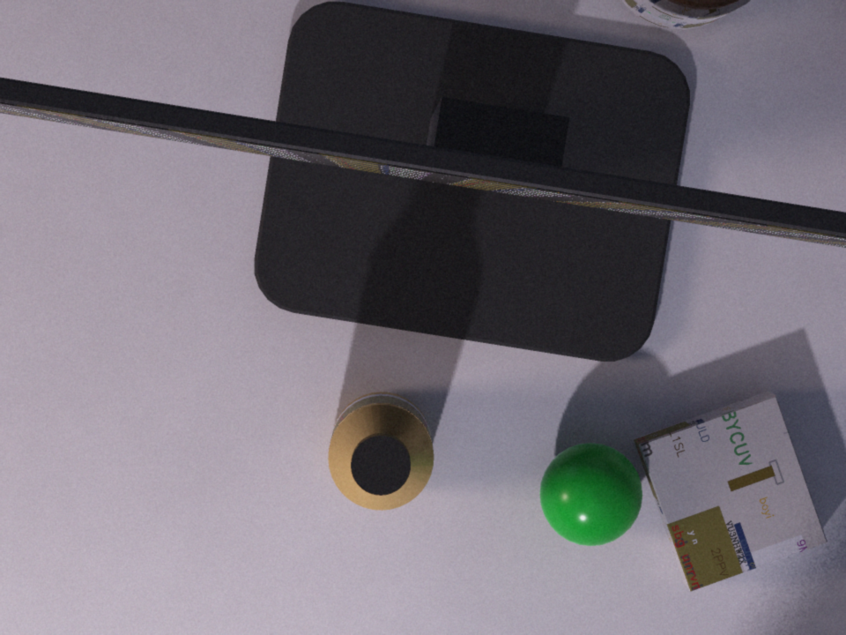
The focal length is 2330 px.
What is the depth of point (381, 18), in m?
1.254
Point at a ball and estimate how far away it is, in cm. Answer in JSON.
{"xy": [590, 494], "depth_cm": 122.4}
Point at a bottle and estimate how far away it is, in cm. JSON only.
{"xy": [381, 451], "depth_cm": 116.0}
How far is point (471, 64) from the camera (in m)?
1.256
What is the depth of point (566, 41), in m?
1.256
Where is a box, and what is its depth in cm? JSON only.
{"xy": [730, 490], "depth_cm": 125.1}
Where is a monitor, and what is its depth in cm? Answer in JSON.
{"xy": [453, 231], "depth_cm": 126.0}
